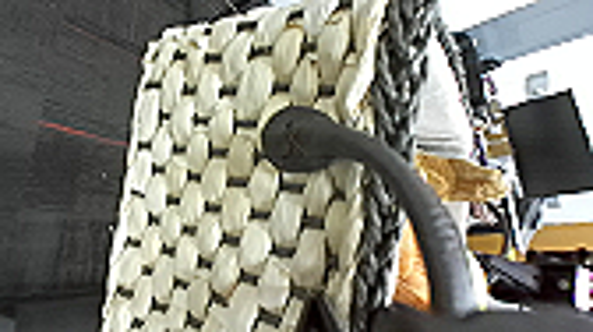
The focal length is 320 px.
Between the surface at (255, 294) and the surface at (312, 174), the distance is six centimetres.
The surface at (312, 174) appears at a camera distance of fourteen centimetres.
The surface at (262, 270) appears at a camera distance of fifteen centimetres.
